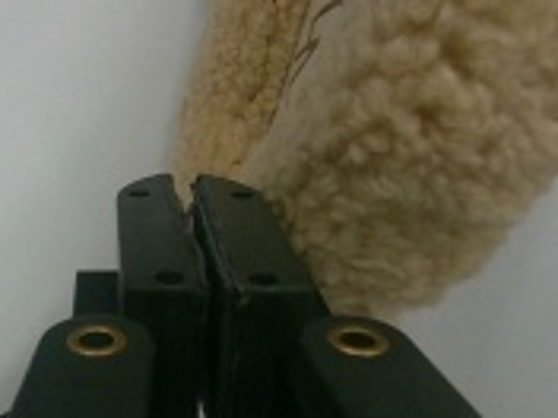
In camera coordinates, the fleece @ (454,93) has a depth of 10 centimetres.
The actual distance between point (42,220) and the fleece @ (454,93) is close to 11 centimetres.
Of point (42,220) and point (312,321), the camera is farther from point (42,220).
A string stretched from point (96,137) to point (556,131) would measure 12 centimetres.
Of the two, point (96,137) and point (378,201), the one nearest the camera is point (378,201).
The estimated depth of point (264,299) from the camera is 9 centimetres.
